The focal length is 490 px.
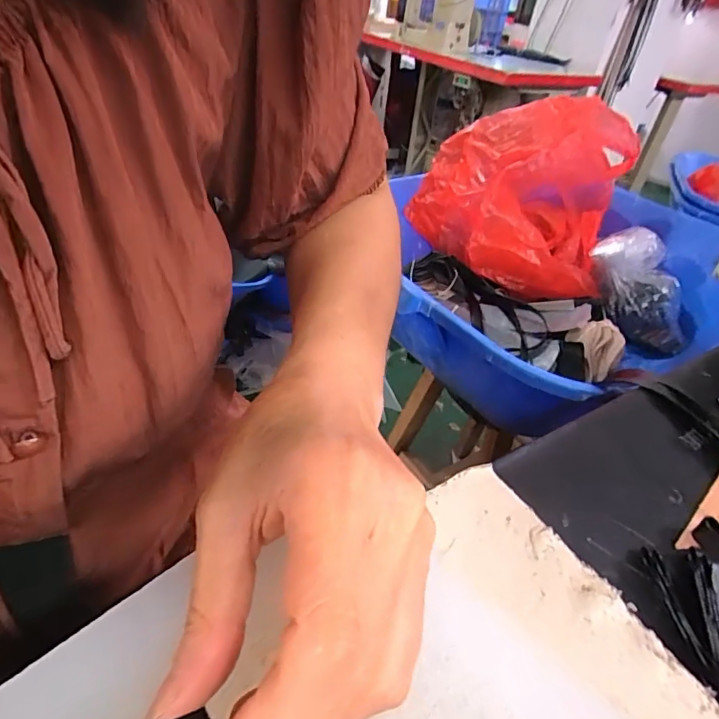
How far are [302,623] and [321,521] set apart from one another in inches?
0.86

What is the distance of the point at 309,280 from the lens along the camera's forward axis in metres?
0.267

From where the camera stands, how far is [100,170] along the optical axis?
169 mm

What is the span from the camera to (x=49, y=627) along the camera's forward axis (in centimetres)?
24.6

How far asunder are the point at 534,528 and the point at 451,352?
13.63 inches

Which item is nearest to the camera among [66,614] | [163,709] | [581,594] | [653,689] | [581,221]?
[163,709]

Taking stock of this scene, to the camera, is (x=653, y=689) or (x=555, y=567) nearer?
(x=653, y=689)

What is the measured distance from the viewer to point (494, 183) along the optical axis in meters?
0.692

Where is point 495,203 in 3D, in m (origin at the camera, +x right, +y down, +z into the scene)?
(0.194, -0.222, 0.694)

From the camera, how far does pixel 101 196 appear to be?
0.567 feet

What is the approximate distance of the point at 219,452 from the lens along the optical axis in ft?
1.113

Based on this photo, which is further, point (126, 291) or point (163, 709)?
point (126, 291)

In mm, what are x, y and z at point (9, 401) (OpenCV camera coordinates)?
(-129, 15, 179)

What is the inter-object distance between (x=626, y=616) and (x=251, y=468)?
0.564 feet

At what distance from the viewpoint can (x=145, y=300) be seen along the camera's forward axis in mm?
200

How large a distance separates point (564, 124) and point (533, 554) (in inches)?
28.33

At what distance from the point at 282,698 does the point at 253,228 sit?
9.63 inches

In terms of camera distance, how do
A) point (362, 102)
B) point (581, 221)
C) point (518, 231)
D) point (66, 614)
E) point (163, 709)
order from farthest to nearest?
1. point (581, 221)
2. point (518, 231)
3. point (362, 102)
4. point (66, 614)
5. point (163, 709)

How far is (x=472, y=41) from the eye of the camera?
2.098 metres

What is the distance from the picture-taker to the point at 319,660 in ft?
0.322

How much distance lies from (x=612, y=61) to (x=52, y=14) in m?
2.430

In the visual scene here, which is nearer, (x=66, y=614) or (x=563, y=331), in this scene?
(x=66, y=614)

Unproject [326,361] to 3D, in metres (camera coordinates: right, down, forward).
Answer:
(-0.014, 0.001, 0.201)
